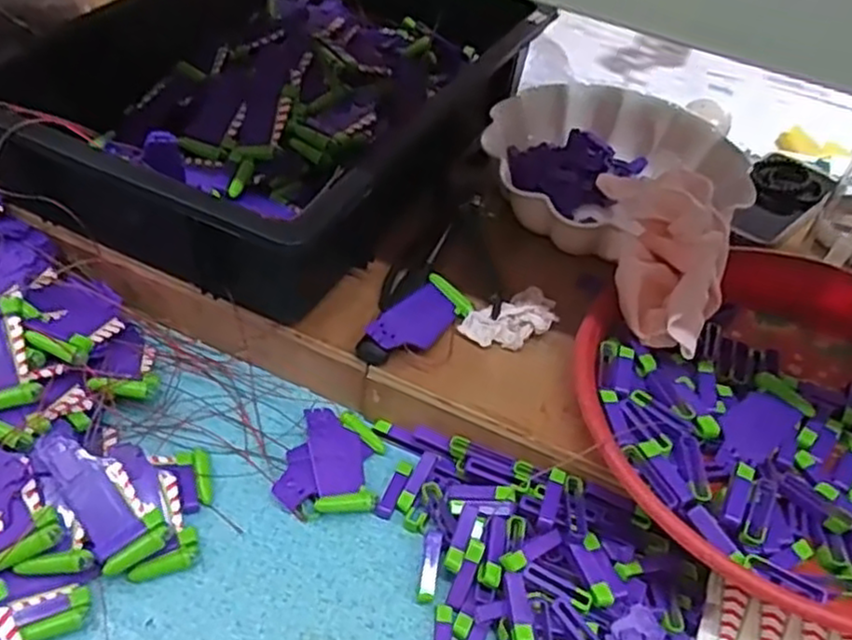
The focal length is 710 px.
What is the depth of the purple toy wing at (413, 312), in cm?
50.6
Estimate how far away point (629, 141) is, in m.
0.58
